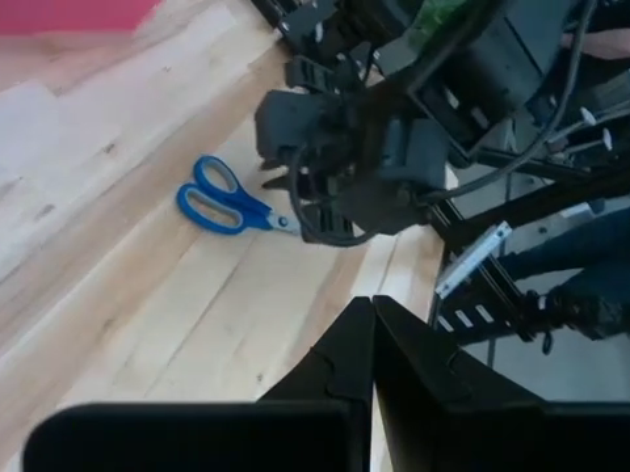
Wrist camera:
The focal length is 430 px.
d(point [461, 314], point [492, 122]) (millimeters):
576
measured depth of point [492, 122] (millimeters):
303
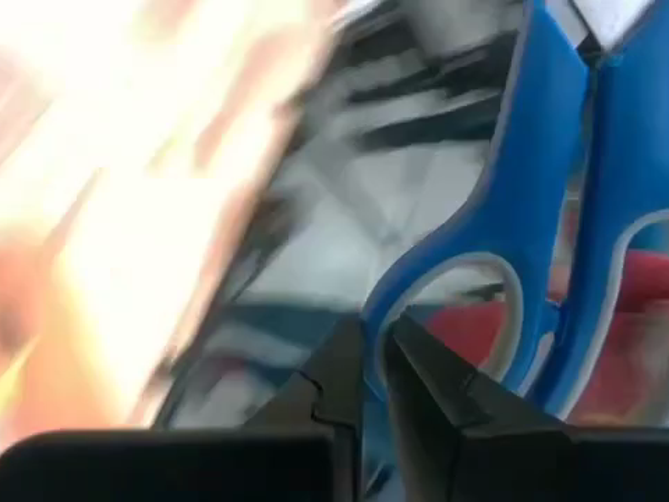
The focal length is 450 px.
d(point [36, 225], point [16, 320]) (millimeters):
67
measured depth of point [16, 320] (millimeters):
306
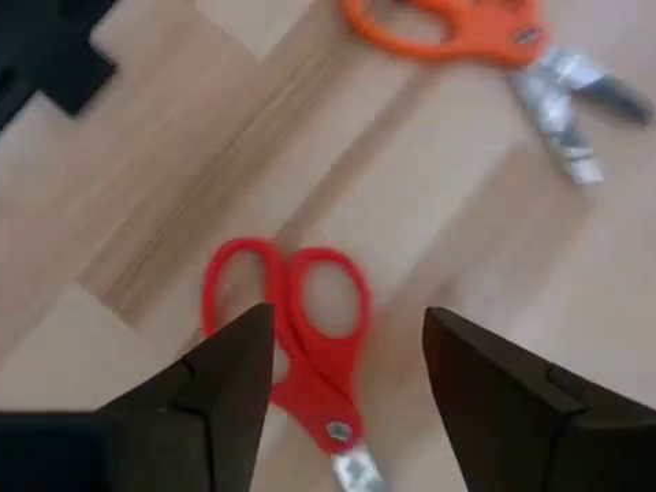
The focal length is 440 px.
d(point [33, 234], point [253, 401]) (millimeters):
116
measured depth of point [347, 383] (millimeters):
146
